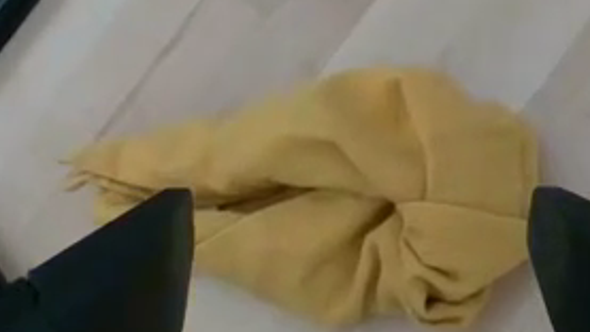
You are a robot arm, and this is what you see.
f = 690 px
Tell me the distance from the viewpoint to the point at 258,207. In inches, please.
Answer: 11.8 inches.
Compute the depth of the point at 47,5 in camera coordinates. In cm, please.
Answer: 44.6 centimetres.
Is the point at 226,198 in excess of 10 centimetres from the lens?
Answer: Yes.
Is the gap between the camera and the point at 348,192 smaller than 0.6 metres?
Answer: Yes.
